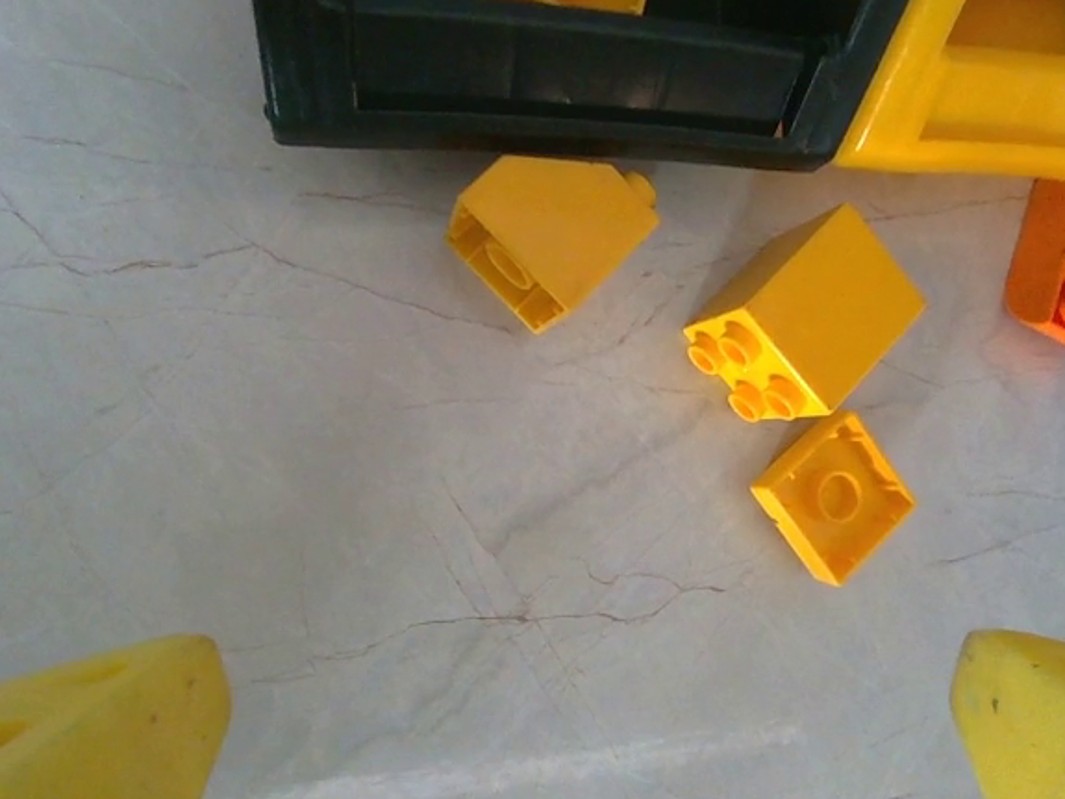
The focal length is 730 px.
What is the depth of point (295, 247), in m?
0.160
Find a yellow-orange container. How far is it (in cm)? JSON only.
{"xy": [1006, 80], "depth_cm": 16.1}
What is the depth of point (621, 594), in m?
0.177
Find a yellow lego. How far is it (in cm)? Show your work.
Location: (545, 228)
Edges: (497, 163), (608, 274)
Size in pixels = sqrt((608 - 497)**2 + (274 - 163)**2) = 157 px
Actual size ~ 3.1 cm
Depth = focal length * actual size / size in pixels = 730 * 3.1 / 157 = 14.4 cm
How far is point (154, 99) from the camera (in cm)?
15.4
